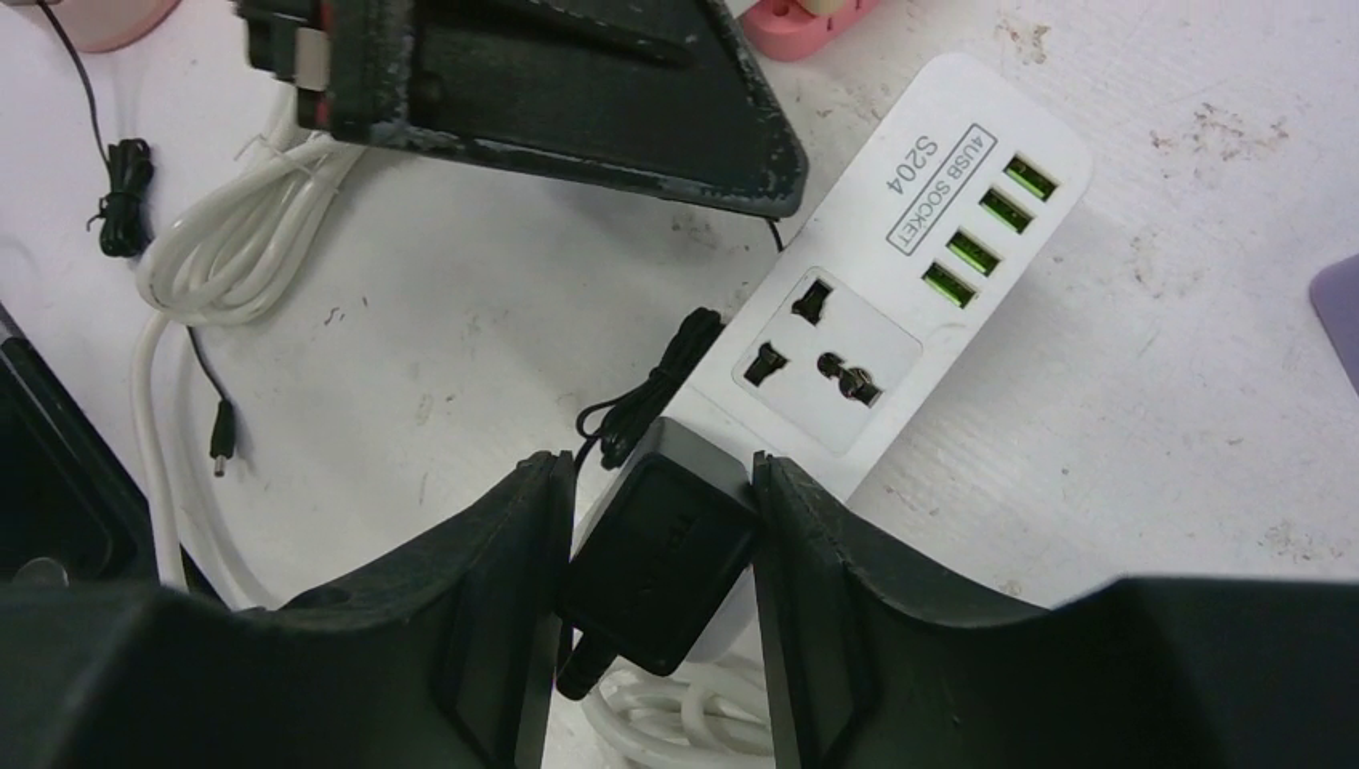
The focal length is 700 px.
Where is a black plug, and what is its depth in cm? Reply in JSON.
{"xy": [662, 559], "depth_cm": 12.2}
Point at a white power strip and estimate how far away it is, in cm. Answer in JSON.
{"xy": [960, 188], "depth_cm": 16.1}
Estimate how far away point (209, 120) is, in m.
0.325
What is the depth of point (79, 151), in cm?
34.3
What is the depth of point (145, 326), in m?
0.291
